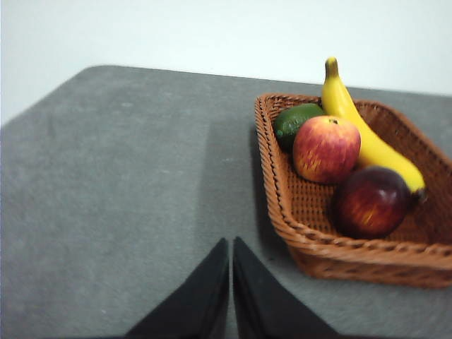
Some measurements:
Does the left side of the frame lie nearer to the red-orange apple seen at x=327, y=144 than the right side does?
Answer: No.
Turned upside down, would this picture show the banana on the gripper's left?
Answer: Yes.
In a frame centered on the green fruit seen at x=287, y=123 with image x pointing right, is the x coordinate of the banana positive or negative?
Answer: Positive.
